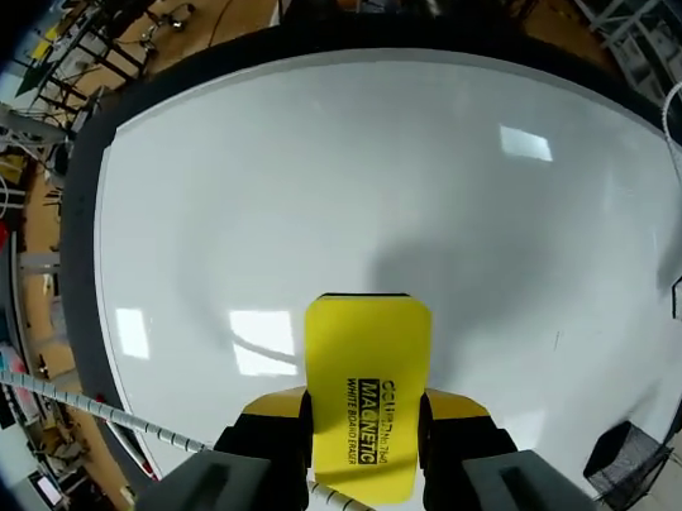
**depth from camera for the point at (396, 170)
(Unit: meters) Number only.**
0.171

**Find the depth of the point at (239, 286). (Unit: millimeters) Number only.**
183

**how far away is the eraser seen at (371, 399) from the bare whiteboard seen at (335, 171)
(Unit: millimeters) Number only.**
142

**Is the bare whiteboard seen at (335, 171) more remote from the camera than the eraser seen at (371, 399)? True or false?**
true

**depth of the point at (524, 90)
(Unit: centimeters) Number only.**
15.7

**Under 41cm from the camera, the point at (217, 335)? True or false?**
true

